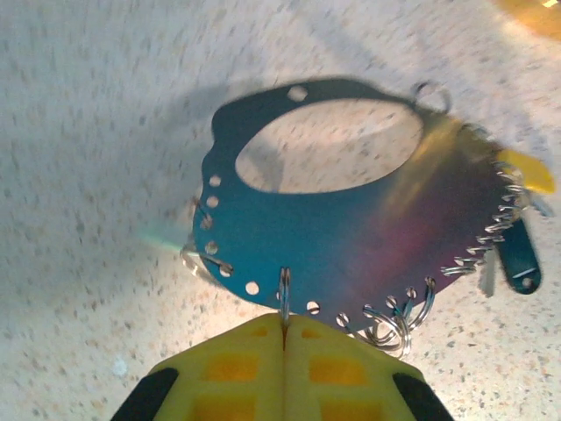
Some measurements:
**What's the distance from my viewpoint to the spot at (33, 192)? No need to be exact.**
17 cm.

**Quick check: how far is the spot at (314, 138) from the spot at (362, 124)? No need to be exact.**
3 cm.

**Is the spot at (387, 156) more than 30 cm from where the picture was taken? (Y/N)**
N.

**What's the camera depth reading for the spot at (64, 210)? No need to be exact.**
17 cm.

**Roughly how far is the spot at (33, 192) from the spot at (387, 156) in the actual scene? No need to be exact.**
19 cm.

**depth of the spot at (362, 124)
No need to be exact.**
19 cm.

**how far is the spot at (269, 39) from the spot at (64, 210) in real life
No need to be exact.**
14 cm.

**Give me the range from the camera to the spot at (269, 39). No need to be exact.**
19 cm.

